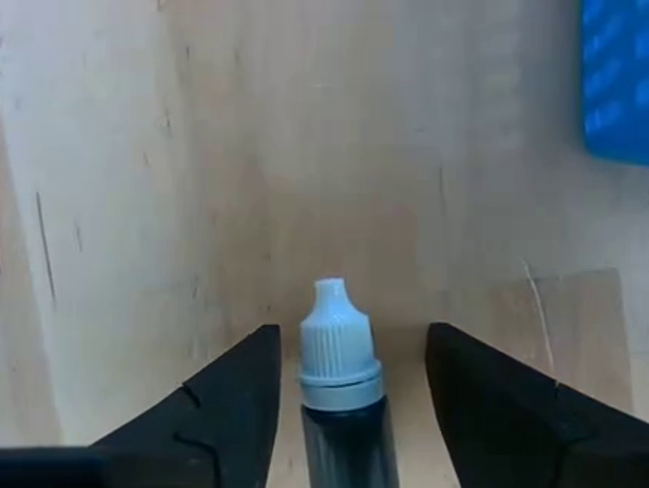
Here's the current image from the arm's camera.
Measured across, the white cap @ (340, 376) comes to 1.4 centimeters.
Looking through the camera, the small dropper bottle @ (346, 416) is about 9.4 centimeters away.
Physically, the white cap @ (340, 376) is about 2.6 centimeters in length.
